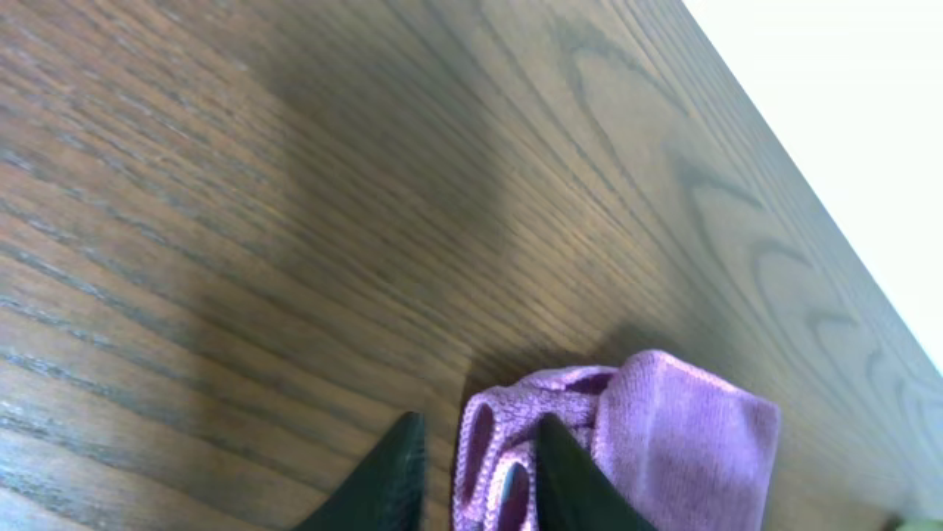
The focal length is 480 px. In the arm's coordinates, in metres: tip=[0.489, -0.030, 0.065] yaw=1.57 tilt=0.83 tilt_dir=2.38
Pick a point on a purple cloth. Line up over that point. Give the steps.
Purple cloth: at (675, 432)
Where the gripper would land: (334, 390)
Gap right in the picture: about 0.128 m
Gap up in the picture: about -0.022 m
Picture right, in the arm's axes = (cos(yaw), sin(yaw)) = (cos(1.57), sin(1.57)) = (0.001, 1.000)
Picture up, in the arm's axes = (-sin(yaw), cos(yaw)) = (-1.000, 0.001)
Move = gap right * picture right + gap up * picture up = 0.128 * (0.001, 1.000) + (-0.022) * (-1.000, 0.001) = (0.022, 0.128) m
Target = tip + move = (0.489, -0.030) + (0.022, 0.128) = (0.511, 0.098) m
Distance to move = sqrt(0.022^2 + 0.128^2) = 0.130 m
Lined up already (within 0.02 m)? 0.130 >= 0.02, so no
